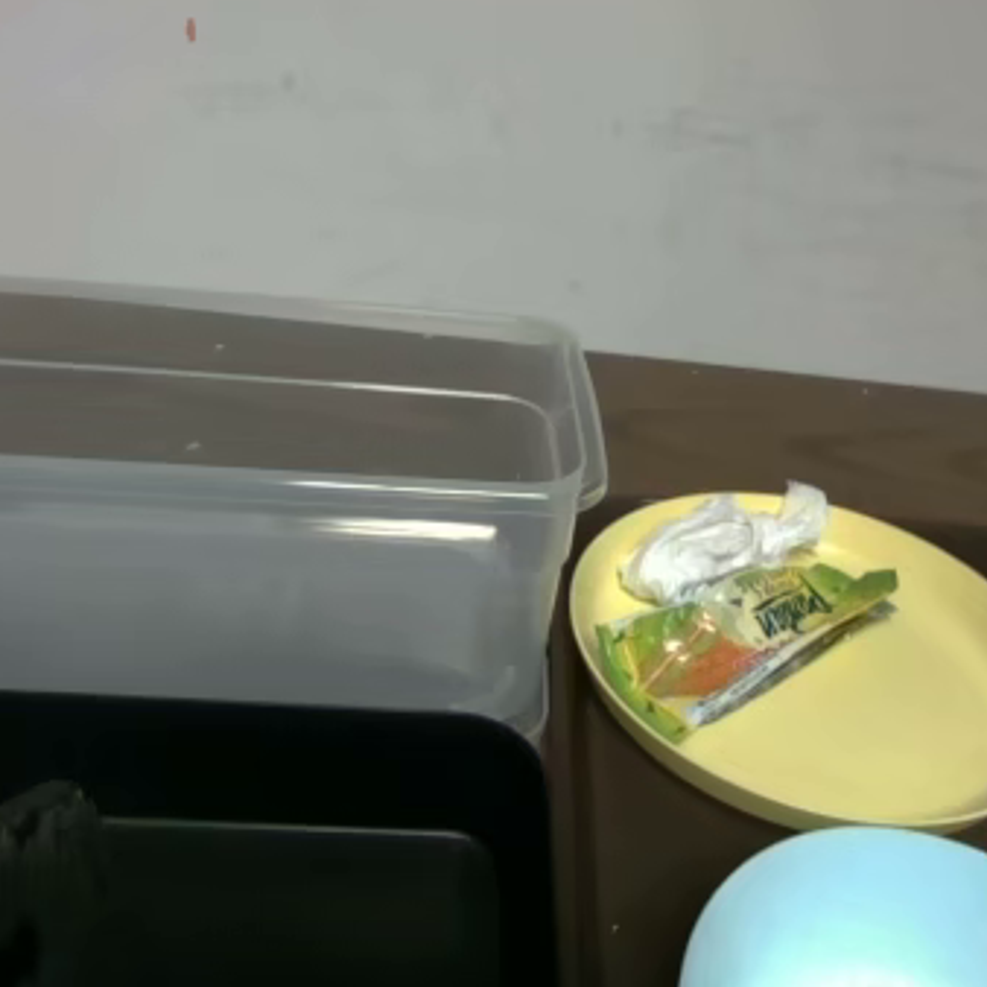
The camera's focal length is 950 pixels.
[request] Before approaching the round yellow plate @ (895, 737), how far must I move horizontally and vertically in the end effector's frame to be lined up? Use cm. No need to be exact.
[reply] Right by 12 centimetres, down by 16 centimetres.
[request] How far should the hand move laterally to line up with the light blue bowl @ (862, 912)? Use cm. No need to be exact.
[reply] Right by 8 centimetres.
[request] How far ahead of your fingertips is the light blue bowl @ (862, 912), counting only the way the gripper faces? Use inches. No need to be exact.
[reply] 4 inches.
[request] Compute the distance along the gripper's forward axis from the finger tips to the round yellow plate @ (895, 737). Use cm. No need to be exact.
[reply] 20 centimetres.
